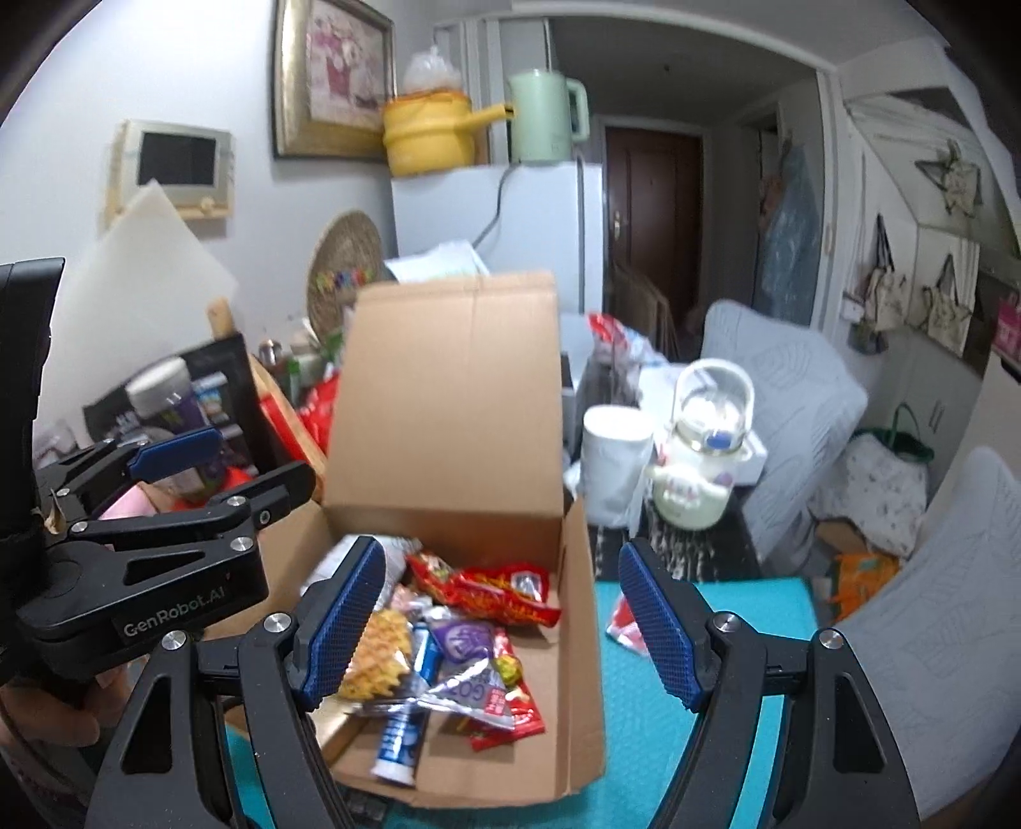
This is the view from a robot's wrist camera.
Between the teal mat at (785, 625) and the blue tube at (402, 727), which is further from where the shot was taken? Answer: teal mat
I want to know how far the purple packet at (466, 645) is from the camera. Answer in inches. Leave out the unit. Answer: 10.4
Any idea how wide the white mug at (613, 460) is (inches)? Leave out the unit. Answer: 2.8
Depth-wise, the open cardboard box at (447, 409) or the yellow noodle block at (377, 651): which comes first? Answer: yellow noodle block
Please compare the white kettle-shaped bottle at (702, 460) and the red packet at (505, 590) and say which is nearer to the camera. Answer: red packet
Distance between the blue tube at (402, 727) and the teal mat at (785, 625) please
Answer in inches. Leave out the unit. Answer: 13.9
